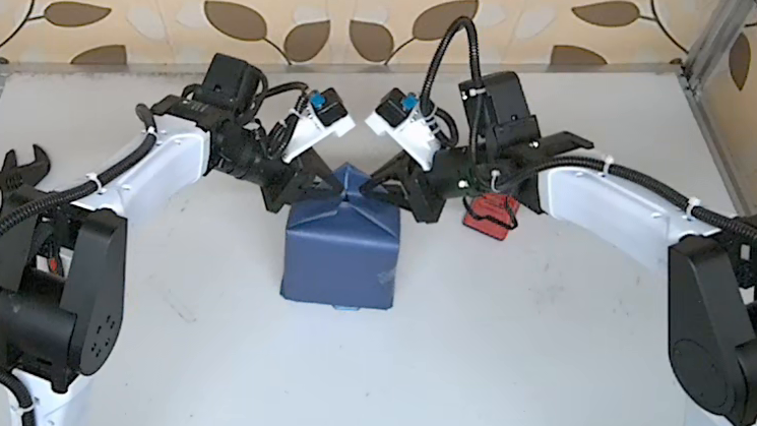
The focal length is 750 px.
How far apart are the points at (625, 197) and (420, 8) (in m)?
0.622
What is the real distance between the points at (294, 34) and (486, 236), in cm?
44.3
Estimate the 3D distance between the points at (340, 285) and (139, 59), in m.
0.565
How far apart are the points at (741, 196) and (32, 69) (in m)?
1.133
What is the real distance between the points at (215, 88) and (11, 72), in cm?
59.1
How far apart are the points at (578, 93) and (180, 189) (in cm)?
76.9
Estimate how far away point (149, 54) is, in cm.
123.1
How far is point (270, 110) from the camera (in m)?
0.831
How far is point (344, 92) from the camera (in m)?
0.836
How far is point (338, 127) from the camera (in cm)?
83.5
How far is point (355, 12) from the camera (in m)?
1.179
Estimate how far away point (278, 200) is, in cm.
83.5
